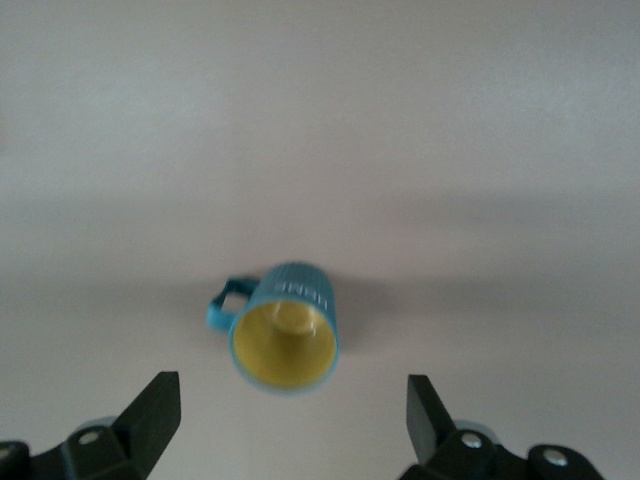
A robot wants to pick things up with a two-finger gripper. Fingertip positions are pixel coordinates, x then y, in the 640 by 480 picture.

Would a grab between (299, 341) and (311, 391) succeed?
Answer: Yes

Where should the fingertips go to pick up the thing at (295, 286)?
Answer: [[253, 279], [348, 333]]

